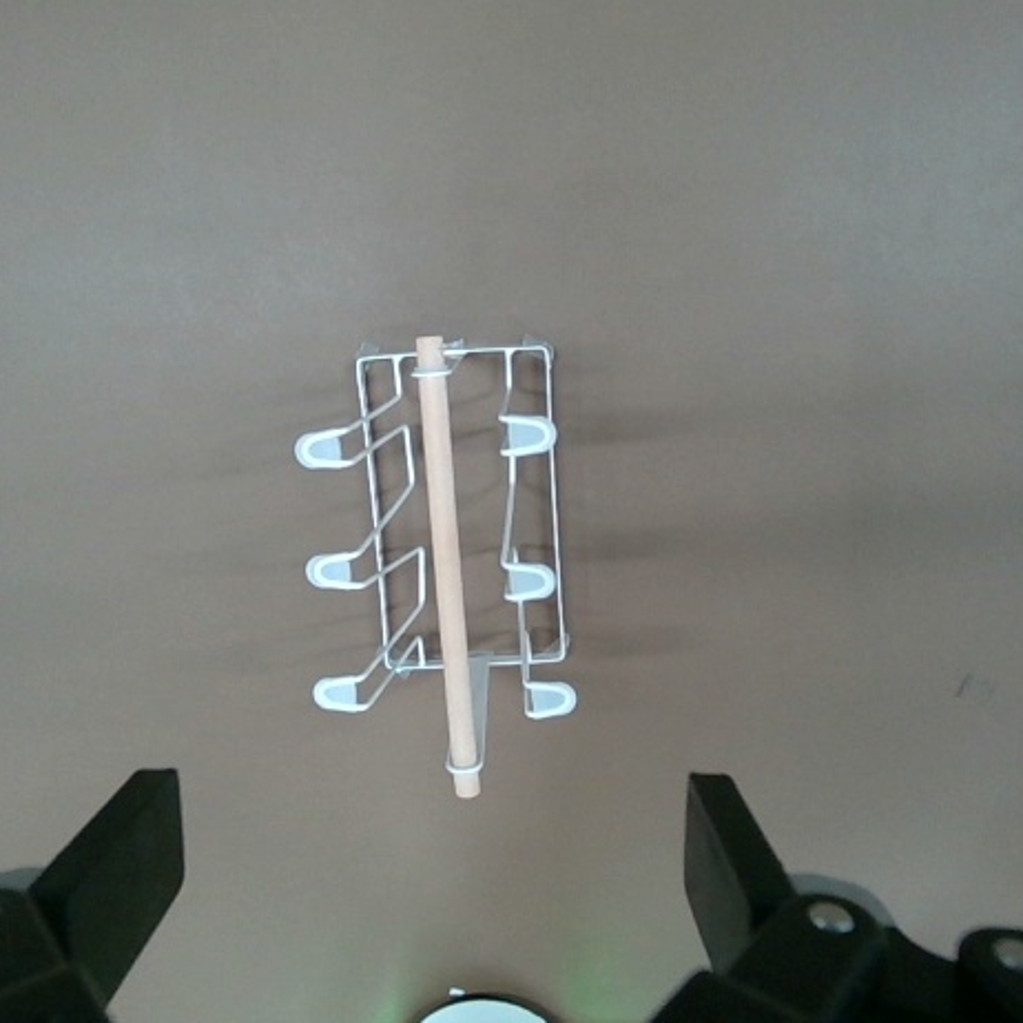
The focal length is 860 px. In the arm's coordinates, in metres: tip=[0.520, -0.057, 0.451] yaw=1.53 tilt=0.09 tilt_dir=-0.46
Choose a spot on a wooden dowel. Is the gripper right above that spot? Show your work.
Wooden dowel: pixel (428, 346)
Where the gripper would land: (496, 481)
Offset right in the image ≈ -0.027 m
Offset up in the image ≈ 0.094 m
Image right, in the arm's axes = (cos(yaw), sin(yaw)) = (cos(1.53), sin(1.53)) = (0.041, 0.999)
Image up, in the arm's axes = (-sin(yaw), cos(yaw)) = (-0.999, 0.041)
Move = offset right * image right + offset up * image up = -0.027 * (0.041, 0.999) + 0.094 * (-0.999, 0.041) = (-0.095, -0.023) m
New position = tip + move = (0.520, -0.057) + (-0.095, -0.023) = (0.425, -0.080) m
Length of the move = sqrt((-0.095)^2 + (-0.023)^2) = 0.098 m
Lined up (within 0.02 m)? 0.098 >= 0.02, so no
